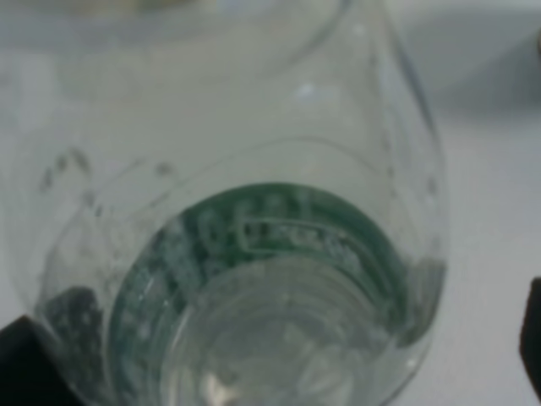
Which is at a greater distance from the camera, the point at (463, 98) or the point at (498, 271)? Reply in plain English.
That's the point at (463, 98).
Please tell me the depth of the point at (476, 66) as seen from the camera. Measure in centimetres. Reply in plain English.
About 25.9 centimeters.
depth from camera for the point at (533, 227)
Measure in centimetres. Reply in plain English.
Depth: 19.5 centimeters.
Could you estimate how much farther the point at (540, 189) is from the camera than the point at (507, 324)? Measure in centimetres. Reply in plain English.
Just about 3.6 centimeters.
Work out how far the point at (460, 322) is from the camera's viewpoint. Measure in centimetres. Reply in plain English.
17.3 centimeters, roughly.
